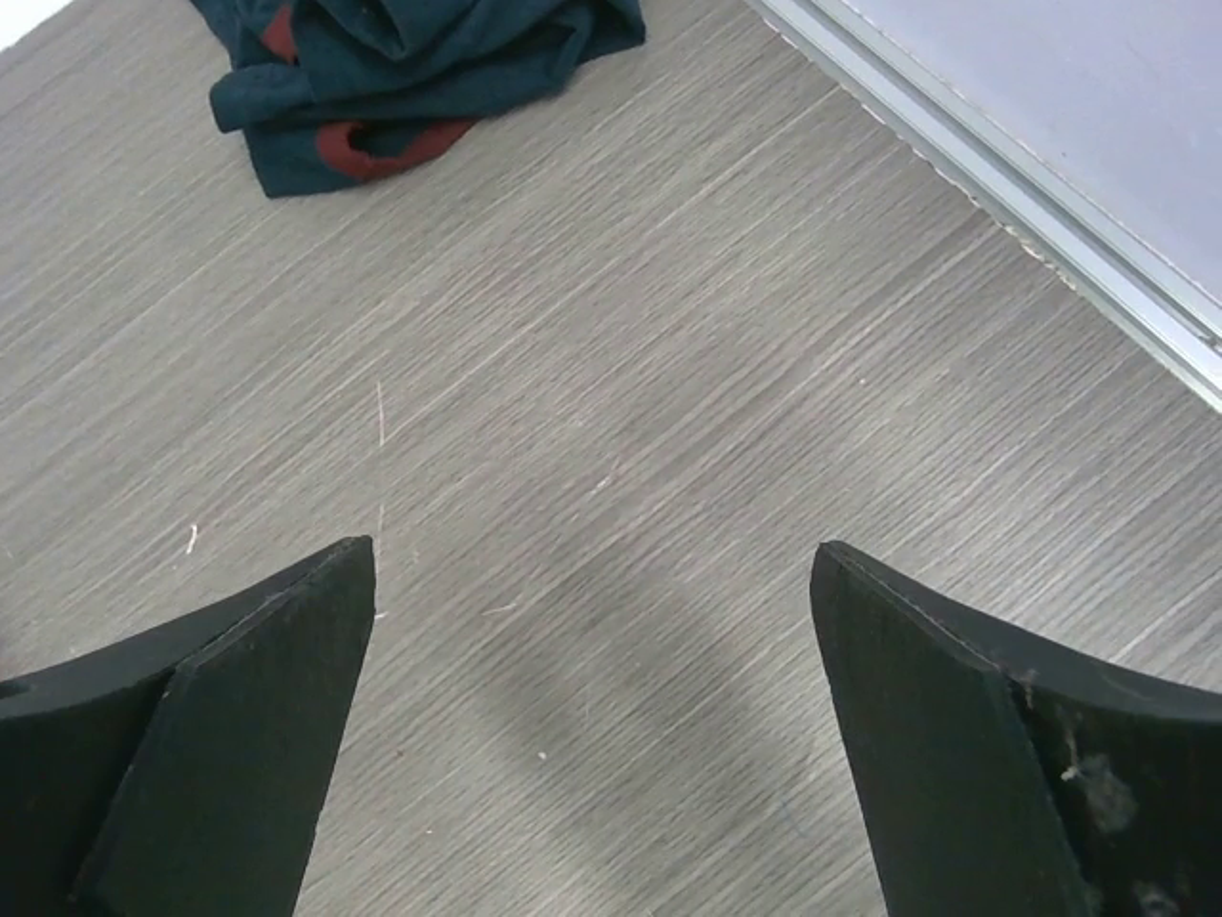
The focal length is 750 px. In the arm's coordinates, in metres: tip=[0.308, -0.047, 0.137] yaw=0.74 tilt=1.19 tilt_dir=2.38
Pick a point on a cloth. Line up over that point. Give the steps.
Cloth: pixel (346, 94)
Going straight down, the gripper lands at: (656, 623)
Gap right in the picture ≈ -0.115 m
Gap up in the picture ≈ 0.204 m
Picture right, in the arm's axes = (cos(yaw), sin(yaw)) = (cos(0.74), sin(0.74)) = (0.738, 0.674)
Picture up, in the arm's axes = (-sin(yaw), cos(yaw)) = (-0.674, 0.738)
Move = gap right * picture right + gap up * picture up = -0.115 * (0.738, 0.674) + 0.204 * (-0.674, 0.738) = (-0.222, 0.073) m
New position = tip + move = (0.308, -0.047) + (-0.222, 0.073) = (0.086, 0.026) m
Distance to move = sqrt((-0.222)^2 + 0.073^2) = 0.234 m
Lined up before moving (within 0.02 m)? 0.234 >= 0.02, so no
